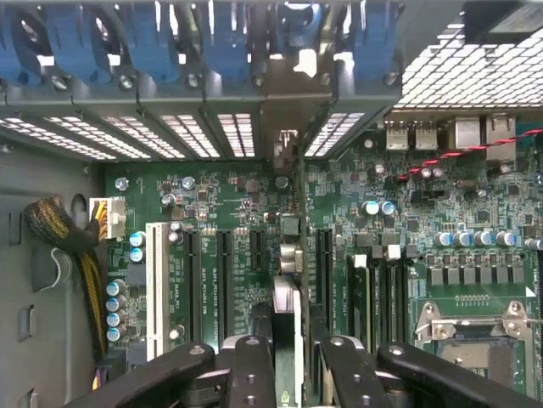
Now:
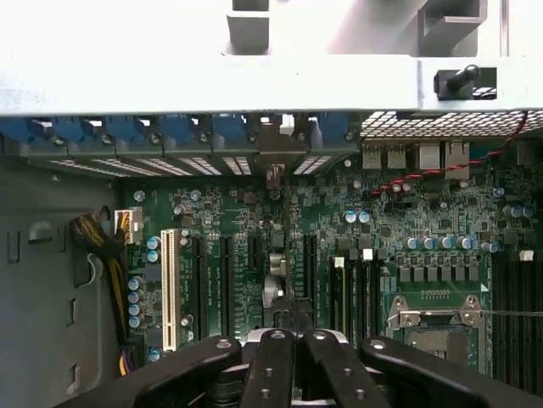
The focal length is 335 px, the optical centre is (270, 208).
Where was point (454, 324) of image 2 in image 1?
[496, 336]
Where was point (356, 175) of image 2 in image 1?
[378, 159]
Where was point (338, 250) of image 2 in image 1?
[356, 247]
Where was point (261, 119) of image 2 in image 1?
[271, 56]
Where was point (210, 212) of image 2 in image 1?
[206, 202]
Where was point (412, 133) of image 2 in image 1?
[451, 101]
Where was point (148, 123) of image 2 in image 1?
[117, 62]
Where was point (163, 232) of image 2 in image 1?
[148, 225]
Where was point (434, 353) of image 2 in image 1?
[473, 371]
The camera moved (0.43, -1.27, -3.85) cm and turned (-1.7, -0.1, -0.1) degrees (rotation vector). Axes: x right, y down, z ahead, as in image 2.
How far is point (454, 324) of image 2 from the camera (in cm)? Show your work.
Same point in image 1: (496, 336)
Lens distortion: small
Without the rotation = (496, 336) rotated by (1.7, 0.1, 0.1) degrees = (494, 325)
Parallax in x = 494 - 454 = 40 px
Pixels from centre = 494 - 270 = 224 px
Depth = (focal length * move right - pixels from centre * move ahead) / parallax = (335 * 0.43 - 224 * (-3.85)) / 40 = (144.05 - (-862.4)) / 40 = 1006.45 / 40 = 25.2 cm
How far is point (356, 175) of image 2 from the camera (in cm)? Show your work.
Same point in image 1: (378, 159)
Lens distortion: small
Without the rotation = (378, 159) rotated by (1.7, 0.1, 0.1) degrees = (379, 149)
Parallax in y = 149 - 175 = -26 px
Pixels from centre = 149 - 208 = -59 px
Depth = (focal length * move down - pixels from centre * move ahead) / parallax = (335 * (-1.27) - (-59) * (-3.85)) / (-26) = (-425.45 - 227.15) / (-26) = -652.6 / (-26) = 25.1 cm
